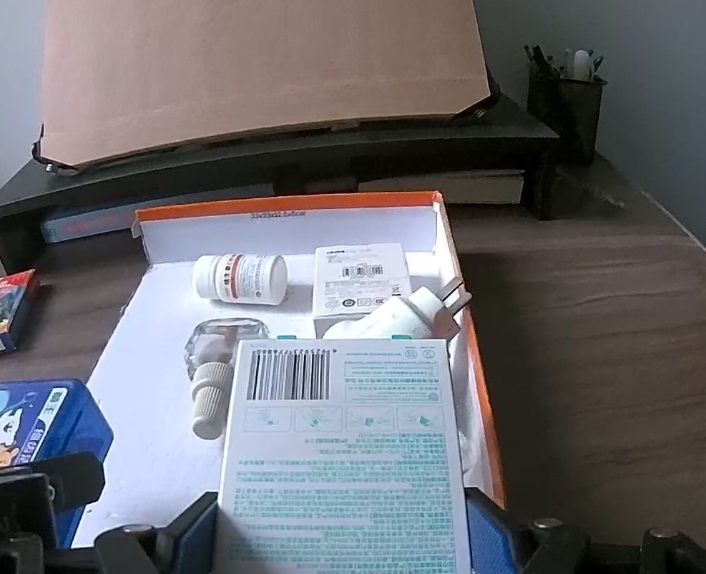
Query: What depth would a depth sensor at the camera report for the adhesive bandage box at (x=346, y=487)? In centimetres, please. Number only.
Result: 12.4
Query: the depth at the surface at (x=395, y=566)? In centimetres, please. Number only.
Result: 11.0
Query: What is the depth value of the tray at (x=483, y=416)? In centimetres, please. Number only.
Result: 20.6
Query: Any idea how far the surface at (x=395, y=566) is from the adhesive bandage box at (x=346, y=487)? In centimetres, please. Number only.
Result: 2.3
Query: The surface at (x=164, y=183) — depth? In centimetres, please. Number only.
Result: 38.9
